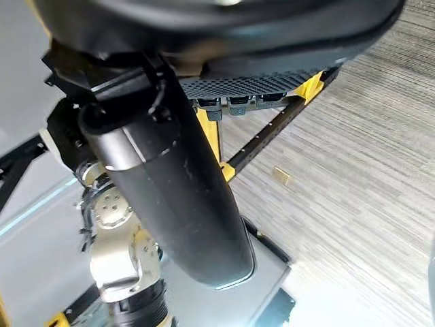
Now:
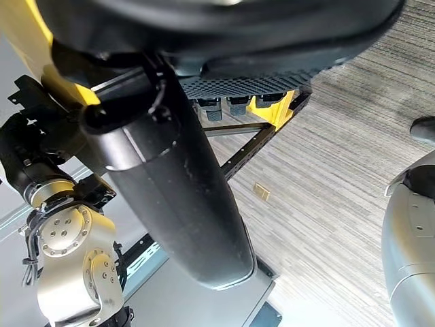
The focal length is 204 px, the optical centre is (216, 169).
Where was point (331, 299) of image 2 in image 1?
[350, 284]
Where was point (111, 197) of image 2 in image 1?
hidden
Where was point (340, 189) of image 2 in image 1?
[368, 169]
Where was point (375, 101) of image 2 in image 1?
[415, 69]
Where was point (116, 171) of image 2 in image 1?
on the gripper
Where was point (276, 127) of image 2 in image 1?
[305, 100]
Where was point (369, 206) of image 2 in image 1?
[400, 185]
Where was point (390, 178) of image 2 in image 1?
[426, 154]
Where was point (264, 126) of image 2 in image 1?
[293, 98]
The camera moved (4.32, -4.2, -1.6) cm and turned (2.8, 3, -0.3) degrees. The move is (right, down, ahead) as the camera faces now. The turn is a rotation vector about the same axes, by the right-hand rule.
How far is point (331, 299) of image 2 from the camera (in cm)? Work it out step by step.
In image 1: (350, 284)
Lens distortion: small
With the camera's turn undone = (350, 284) rotated by (-2.8, -3, 0.3) degrees = (338, 294)
Disparity in x = 338 − 331 = 7 px, too small to triangulate
Depth ≈ 149.1 cm
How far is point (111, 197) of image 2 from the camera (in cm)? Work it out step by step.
In image 1: hidden, so can't triangulate
Depth ≈ 28.2 cm
